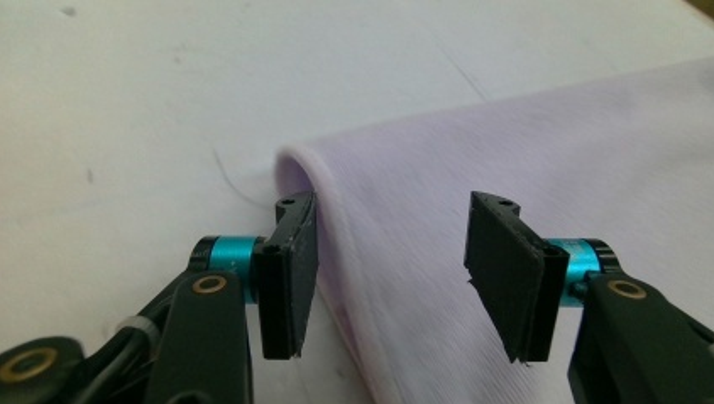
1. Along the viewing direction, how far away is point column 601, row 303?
about 6.4 cm
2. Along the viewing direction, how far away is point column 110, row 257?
about 11.5 cm
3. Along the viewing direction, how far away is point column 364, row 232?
about 13.5 cm
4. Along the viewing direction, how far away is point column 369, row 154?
about 15.8 cm
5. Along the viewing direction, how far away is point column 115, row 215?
about 12.3 cm
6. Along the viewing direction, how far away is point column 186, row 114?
about 15.4 cm
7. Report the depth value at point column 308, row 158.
about 14.4 cm
